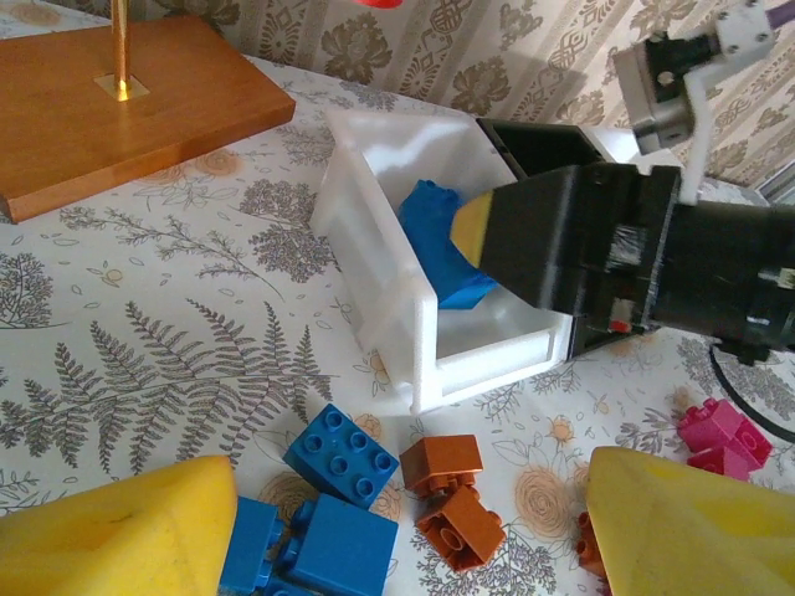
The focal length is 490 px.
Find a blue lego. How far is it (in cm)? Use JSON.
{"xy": [332, 453], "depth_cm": 23.4}
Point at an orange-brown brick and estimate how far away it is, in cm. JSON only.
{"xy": [440, 465], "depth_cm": 24.1}
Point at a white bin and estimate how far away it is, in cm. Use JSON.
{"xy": [460, 363], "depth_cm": 26.5}
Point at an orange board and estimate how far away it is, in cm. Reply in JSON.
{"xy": [72, 142], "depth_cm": 27.9}
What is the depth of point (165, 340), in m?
0.253
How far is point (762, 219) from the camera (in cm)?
18.2
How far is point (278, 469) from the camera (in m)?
0.239
